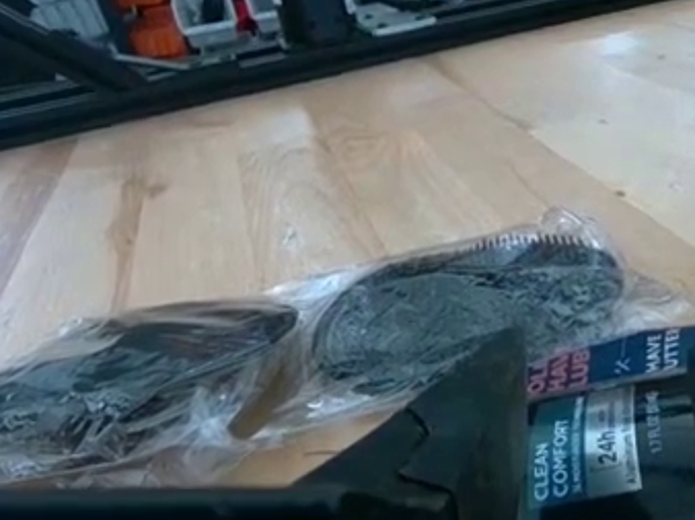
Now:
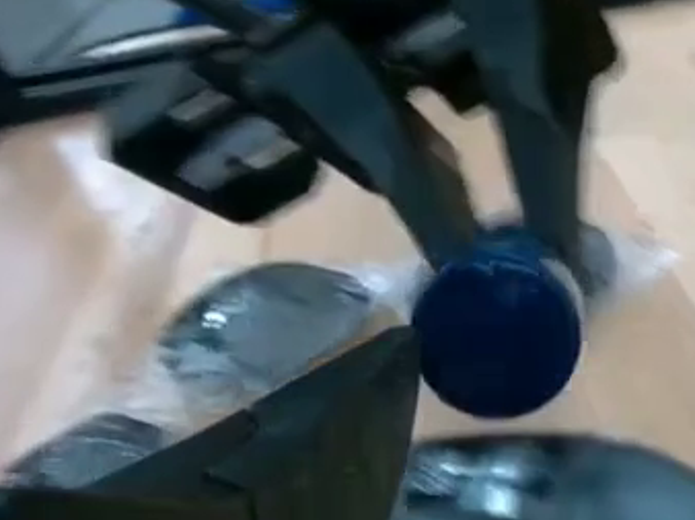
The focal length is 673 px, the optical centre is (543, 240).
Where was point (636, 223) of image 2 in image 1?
[602, 192]
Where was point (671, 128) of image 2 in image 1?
[609, 112]
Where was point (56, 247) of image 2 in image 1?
out of view
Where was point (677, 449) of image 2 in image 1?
out of view
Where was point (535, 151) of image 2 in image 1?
moved
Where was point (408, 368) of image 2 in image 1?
on the gripper
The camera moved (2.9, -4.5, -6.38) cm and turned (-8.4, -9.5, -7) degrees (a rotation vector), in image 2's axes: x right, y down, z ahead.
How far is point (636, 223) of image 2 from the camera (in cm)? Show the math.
Match in image 1: (602, 192)
Lens distortion: small
With the camera's turn undone = (602, 192) rotated by (8.4, 9.5, 7) degrees = (732, 103)
Parallax in y = 103 - 223 = -120 px
Pixels from centre = 103 - 240 = -137 px
Depth = (focal length * move down - pixels from centre * move ahead) / parallax = (673 * (-4.5) - (-137) * (-6.38)) / (-120) = (-3028.5 - 874.06) / (-120) = -3902.56 / (-120) = 32.5 cm
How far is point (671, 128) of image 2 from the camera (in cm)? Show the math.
Match in image 1: (609, 112)
Lens distortion: small
With the camera's turn undone = (609, 112) rotated by (8.4, 9.5, 7) degrees = (752, 17)
Parallax in y = 17 - 128 = -111 px
Pixels from centre = 17 - 240 = -223 px
Depth = (focal length * move down - pixels from centre * move ahead) / parallax = (673 * (-4.5) - (-223) * (-6.38)) / (-111) = (-3028.5 - 1422.74) / (-111) = -4451.24 / (-111) = 40.1 cm
